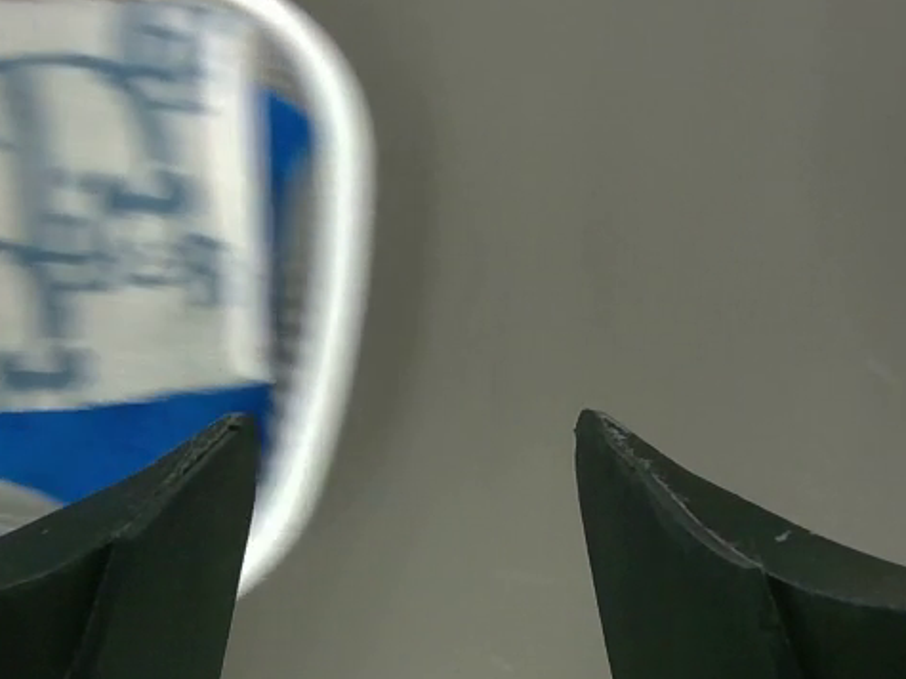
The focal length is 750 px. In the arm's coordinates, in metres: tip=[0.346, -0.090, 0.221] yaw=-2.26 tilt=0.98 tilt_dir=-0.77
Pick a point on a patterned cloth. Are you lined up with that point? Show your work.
Patterned cloth: pixel (20, 445)
Spot straight below the gripper: (369, 420)
Gap right in the picture ≈ -0.135 m
Gap up in the picture ≈ -0.008 m
Picture right, in the arm's axes = (cos(yaw), sin(yaw)) = (cos(-2.26), sin(-2.26)) = (-0.636, -0.772)
Picture up, in the arm's axes = (-sin(yaw), cos(yaw)) = (0.772, -0.636)
Move = gap right * picture right + gap up * picture up = -0.135 * (-0.636, -0.772) + (-0.008) * (0.772, -0.636) = (0.080, 0.109) m
Goal = tip + move = (0.346, -0.090) + (0.080, 0.109) = (0.426, 0.019) m
Distance to move = sqrt(0.080^2 + 0.109^2) = 0.135 m
Lined up (within 0.02 m)? 0.135 >= 0.02, so no
